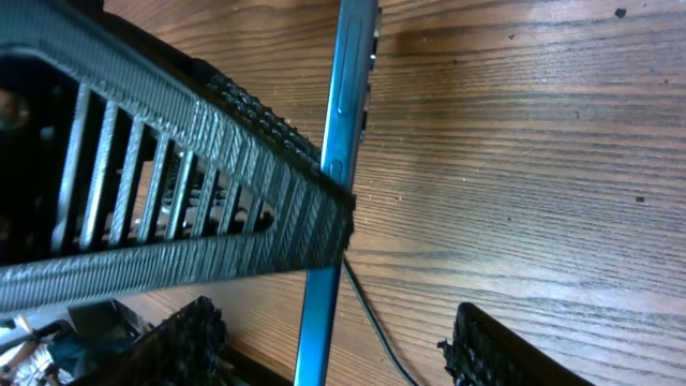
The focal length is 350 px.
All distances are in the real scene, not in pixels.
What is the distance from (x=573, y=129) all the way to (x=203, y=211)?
160 millimetres

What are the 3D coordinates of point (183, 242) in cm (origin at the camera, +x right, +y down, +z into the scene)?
(-3.0, 1.0, 6.5)

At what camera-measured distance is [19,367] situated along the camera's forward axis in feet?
9.077

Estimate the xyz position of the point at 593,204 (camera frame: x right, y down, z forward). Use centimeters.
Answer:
(11.7, 0.6, 15.9)

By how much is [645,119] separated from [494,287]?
0.364ft

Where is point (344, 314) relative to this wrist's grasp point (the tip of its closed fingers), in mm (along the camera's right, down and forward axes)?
(4, 68, 194)

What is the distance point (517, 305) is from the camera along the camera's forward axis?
0.645ft

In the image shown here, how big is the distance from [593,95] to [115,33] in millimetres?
170

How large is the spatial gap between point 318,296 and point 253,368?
1.276 ft

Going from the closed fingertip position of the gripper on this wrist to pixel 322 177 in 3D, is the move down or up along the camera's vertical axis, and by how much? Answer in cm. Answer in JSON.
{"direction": "up", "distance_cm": 3.8}

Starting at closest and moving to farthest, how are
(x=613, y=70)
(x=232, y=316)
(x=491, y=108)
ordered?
(x=613, y=70)
(x=491, y=108)
(x=232, y=316)

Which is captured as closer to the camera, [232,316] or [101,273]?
[101,273]

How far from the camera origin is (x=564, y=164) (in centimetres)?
16.0

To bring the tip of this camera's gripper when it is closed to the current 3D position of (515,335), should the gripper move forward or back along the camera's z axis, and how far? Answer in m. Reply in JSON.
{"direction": "back", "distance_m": 0.023}

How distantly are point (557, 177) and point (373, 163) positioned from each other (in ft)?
0.332

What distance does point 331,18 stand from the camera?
205 millimetres

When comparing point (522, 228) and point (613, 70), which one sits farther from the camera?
point (522, 228)

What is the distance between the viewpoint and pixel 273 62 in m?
0.243

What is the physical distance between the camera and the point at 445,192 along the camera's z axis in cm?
20.0

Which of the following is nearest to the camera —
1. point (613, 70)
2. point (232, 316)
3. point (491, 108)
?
point (613, 70)

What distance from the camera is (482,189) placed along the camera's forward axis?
0.187 m

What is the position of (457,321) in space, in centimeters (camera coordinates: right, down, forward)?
(3.1, 3.5, 9.3)

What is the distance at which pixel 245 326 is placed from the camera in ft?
1.303

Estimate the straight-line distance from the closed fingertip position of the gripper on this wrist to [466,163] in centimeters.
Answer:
12.5

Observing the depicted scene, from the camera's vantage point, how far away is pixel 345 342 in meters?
0.300

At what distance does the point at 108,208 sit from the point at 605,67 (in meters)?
0.177
